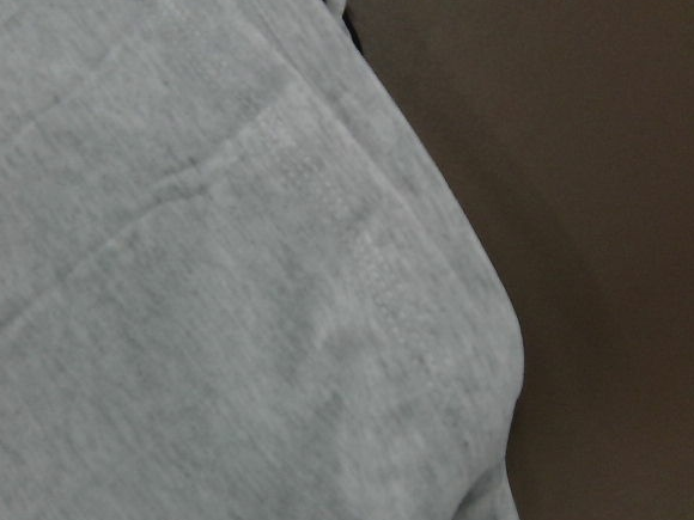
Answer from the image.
So how far is the point at (242, 385) from the point at (314, 218)? Give it in centimetres. Number only. 5.0
So how far is the point at (147, 440) from the point at (638, 411)? Give it in centimetres. Number only. 13.6
So how far is the point at (152, 245) from the point at (663, 457)? Give it in centimetres. Number only. 15.4
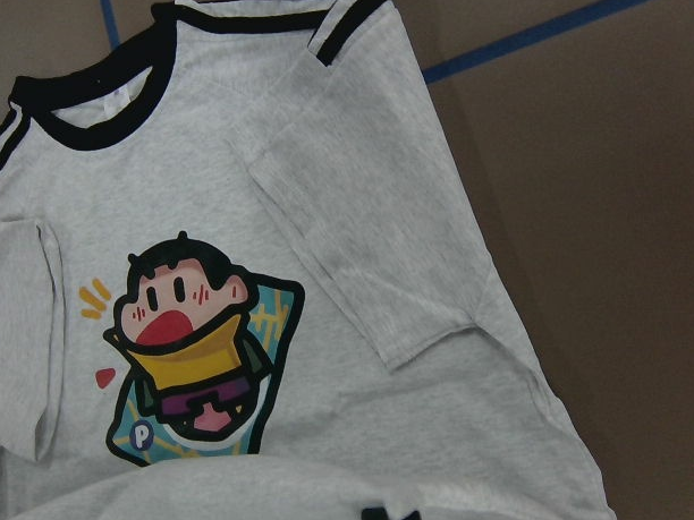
So how far is the point at (491, 39) from the point at (423, 338)? Give it in centimetres. Number only. 19.2
So how far is the point at (199, 170) from the point at (206, 367)? Give it in centimetres. Number only. 15.1
So how far is the point at (142, 382) from the point at (307, 458)? Give it in centimetres. Number only. 15.1
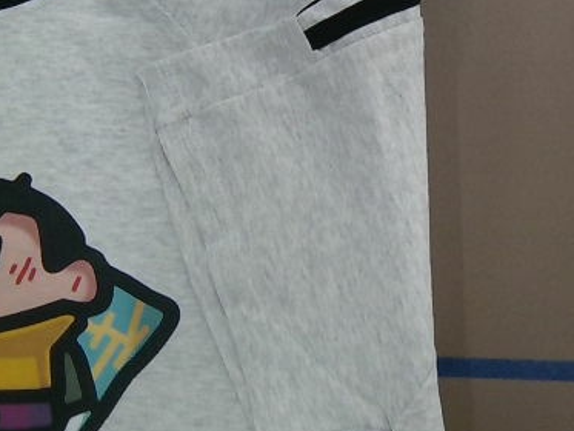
So how far is the point at (553, 414) from the point at (557, 73)? Give it in centimetres. Number only. 16.8
So how far is the point at (385, 123) from the point at (111, 211)? Give it in centimetres. Number only. 15.1
So how far is the point at (125, 259) from the point at (125, 231)? Give it in centimetres. Number only. 1.4
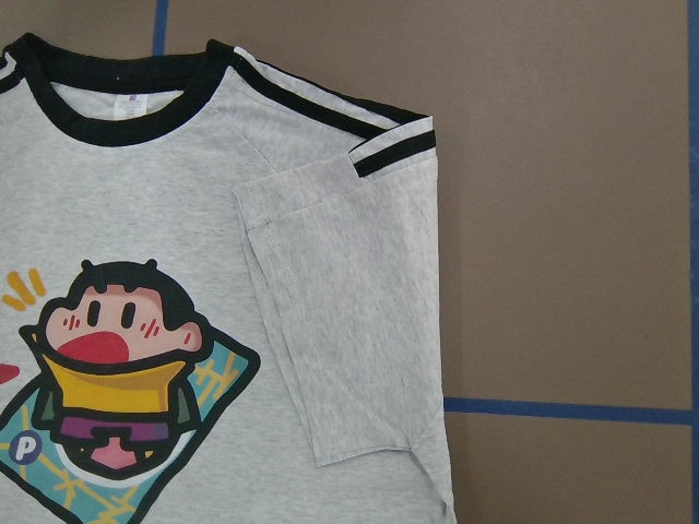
So how far is the point at (603, 451) from the point at (622, 258)? Give it in centimetres. Number only. 13.2
So how far is the point at (189, 265) from the point at (108, 280)? Give it in centimetres. Number only. 6.4
So how far is the point at (270, 134) from the point at (180, 219)? Give it in centimetres. Number only. 9.4
